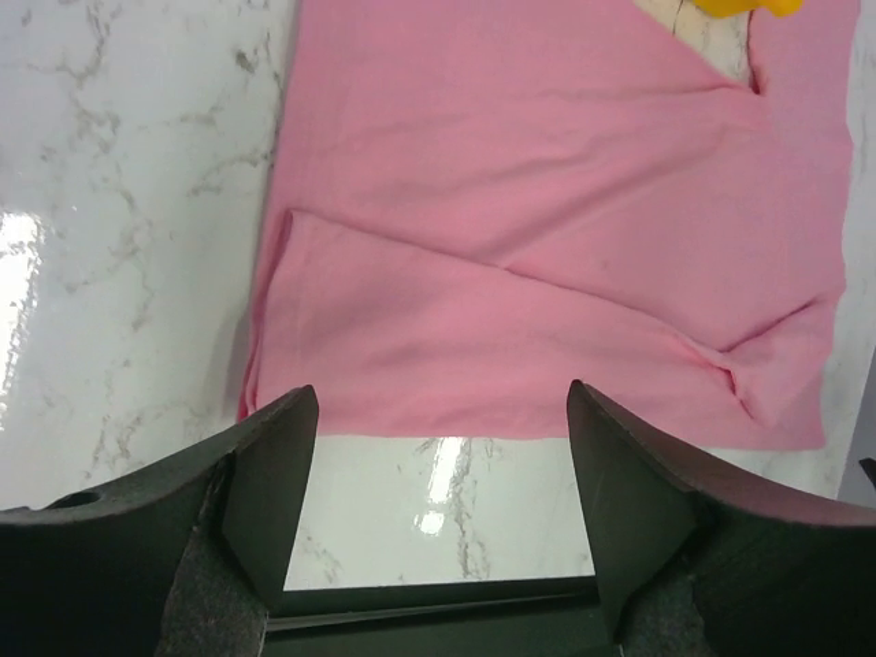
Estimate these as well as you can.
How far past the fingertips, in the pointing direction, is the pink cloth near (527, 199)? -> 22.6 cm
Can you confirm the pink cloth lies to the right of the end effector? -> Yes
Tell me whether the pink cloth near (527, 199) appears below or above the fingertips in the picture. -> Above
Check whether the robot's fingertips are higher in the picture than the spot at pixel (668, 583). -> Yes
